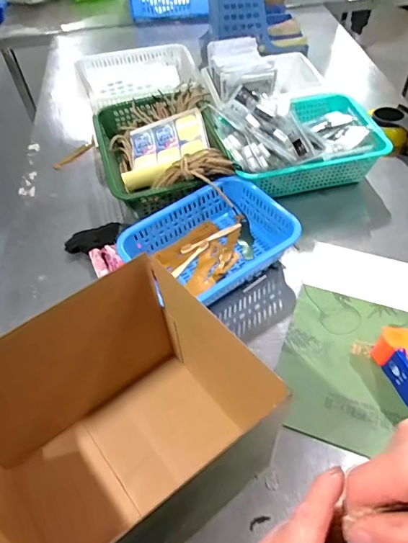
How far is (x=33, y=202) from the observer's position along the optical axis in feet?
3.251

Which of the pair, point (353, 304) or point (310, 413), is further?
point (353, 304)

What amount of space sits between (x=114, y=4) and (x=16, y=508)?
5.947ft

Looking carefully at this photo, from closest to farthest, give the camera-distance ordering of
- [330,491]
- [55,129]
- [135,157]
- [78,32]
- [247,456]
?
[330,491] < [247,456] < [135,157] < [55,129] < [78,32]

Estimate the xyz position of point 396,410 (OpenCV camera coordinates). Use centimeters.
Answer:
(29.7, 21.5, 63.0)

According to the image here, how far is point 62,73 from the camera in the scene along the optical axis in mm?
1332

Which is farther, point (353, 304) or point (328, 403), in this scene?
point (353, 304)

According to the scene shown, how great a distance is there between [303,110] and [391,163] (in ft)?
0.824

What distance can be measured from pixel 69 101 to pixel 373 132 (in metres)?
0.886

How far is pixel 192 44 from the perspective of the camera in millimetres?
1428

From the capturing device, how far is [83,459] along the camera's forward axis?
23.99 inches

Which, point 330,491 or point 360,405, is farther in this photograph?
point 360,405

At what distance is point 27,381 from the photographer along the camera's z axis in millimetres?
563

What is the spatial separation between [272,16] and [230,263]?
0.970 meters

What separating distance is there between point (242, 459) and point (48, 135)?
1.076 metres

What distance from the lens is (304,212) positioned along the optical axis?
91.6 cm

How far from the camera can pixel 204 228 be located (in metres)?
0.879

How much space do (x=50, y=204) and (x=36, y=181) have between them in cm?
9.9

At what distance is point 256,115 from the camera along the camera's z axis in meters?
0.913

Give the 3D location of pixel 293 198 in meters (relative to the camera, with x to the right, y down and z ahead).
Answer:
(0.208, -0.170, 0.948)

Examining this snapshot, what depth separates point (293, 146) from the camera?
86.9 centimetres

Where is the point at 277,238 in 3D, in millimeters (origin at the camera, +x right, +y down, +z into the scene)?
(151, -68, 833)

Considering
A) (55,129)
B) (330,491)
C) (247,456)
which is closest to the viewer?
(330,491)
